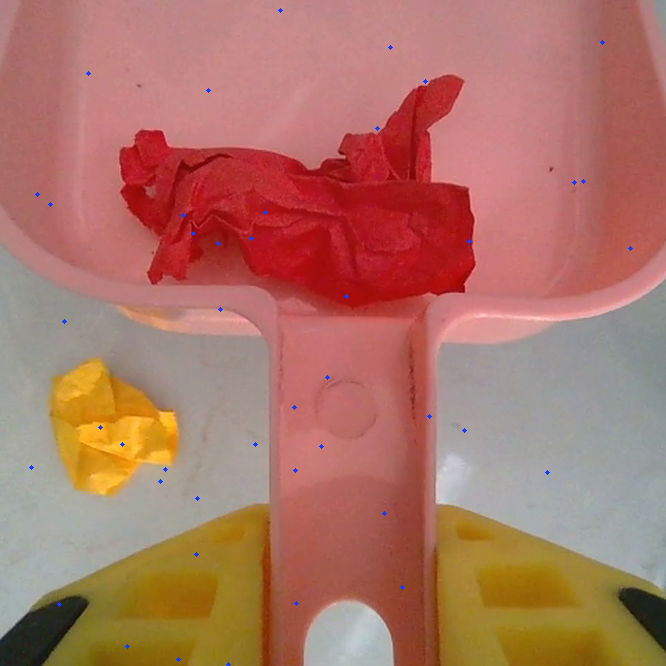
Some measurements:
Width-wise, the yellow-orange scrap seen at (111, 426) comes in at 38 millimetres.
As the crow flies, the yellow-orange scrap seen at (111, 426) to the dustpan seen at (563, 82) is 190 millimetres.
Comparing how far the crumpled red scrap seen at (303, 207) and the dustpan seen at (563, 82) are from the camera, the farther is the dustpan.
